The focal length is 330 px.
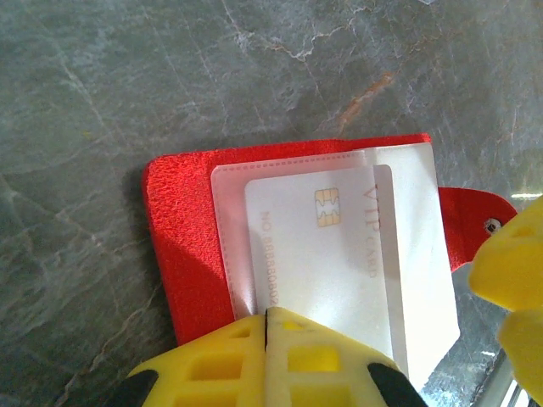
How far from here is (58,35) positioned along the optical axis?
69mm

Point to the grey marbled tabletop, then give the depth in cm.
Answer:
(170, 76), 8.5 cm

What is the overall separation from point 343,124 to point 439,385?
0.478 feet

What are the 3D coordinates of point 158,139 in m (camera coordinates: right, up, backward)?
(-0.027, 0.016, -0.082)

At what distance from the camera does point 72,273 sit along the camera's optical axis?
6.9 cm

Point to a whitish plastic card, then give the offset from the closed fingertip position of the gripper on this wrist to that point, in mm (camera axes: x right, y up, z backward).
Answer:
[314, 264], offset (13, 16, -9)

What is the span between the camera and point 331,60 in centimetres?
12.9

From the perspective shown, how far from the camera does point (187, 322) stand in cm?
7.9

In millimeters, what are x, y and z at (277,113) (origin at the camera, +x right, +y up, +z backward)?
(3, 30, -109)

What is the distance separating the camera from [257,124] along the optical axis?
0.103 meters

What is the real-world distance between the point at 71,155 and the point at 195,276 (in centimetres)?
3.8

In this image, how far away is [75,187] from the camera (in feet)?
0.229

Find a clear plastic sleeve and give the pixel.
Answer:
(227, 238)

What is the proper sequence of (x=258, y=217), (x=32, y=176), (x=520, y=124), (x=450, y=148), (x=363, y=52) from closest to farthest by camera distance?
(x=32, y=176) < (x=258, y=217) < (x=363, y=52) < (x=450, y=148) < (x=520, y=124)

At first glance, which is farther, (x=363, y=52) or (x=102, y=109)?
(x=363, y=52)

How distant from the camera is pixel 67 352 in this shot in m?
0.067

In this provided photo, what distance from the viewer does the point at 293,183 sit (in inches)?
3.88

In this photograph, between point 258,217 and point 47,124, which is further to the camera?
point 258,217

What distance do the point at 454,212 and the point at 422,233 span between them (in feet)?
0.120

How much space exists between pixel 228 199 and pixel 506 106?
0.990 ft
